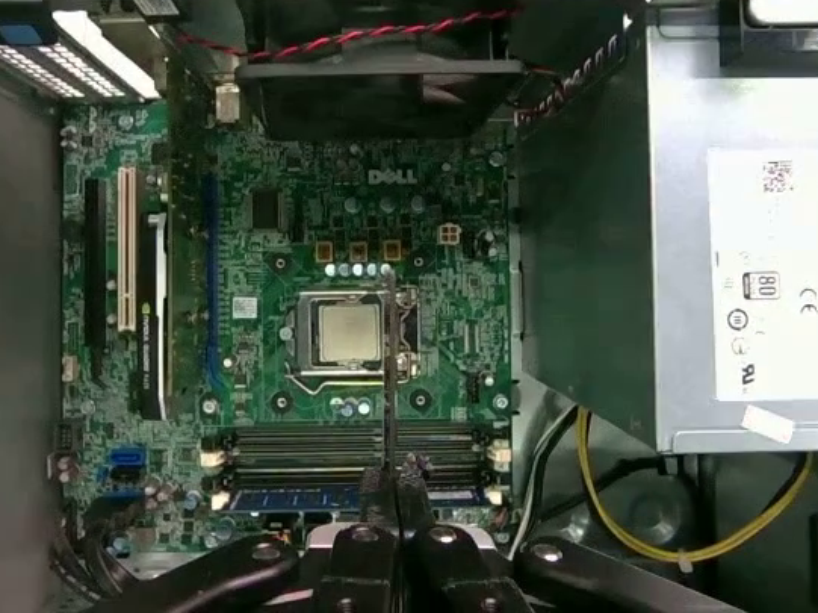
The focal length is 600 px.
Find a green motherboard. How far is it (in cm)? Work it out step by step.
Position in the image: (230, 253)
Edges: (63, 310), (509, 320)
Span in pixels = √((509 − 63)² + (320 − 310)²) = 446 px
Physical span ≈ 24.4 cm
Depth = focal length × physical span / span in pixels = 600 × 24.4 / 446 = 32.8 cm
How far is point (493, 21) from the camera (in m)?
0.19
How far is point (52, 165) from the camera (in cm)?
32.6
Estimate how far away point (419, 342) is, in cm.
32.4
